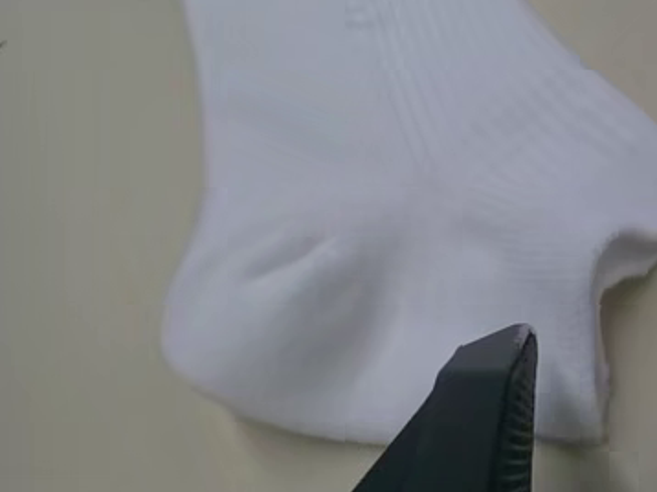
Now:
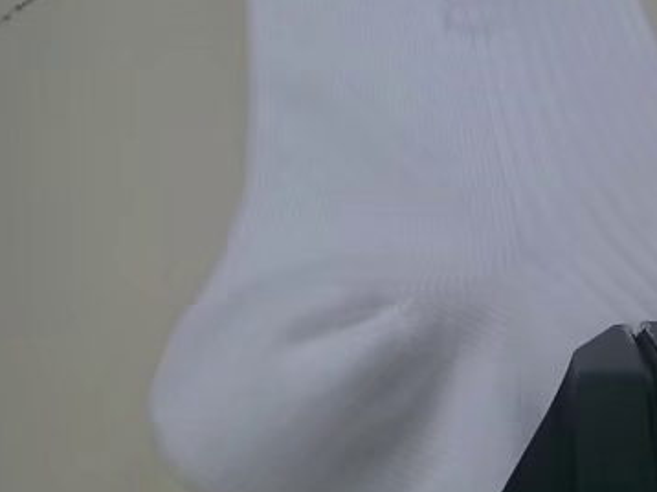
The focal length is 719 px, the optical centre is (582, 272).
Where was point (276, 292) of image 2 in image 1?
[255, 193]
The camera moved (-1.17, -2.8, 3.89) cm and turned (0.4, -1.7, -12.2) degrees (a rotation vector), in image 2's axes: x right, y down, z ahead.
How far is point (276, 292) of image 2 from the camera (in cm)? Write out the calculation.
Match in image 1: (255, 193)
Lens distortion: small
Without the rotation = (255, 193) rotated by (-0.4, 1.7, 12.2) degrees = (304, 135)
Disparity in y = 135 - 292 = -157 px
Pixels from centre = 135 - 272 = -137 px
Depth = (focal length · move down - pixels from centre · move ahead) / disparity = (719 · (-2.8) - (-137) · 3.89) / (-157) = (-2013.2 - (-532.93)) / (-157) = -1480.27 / (-157) = 9.4 cm
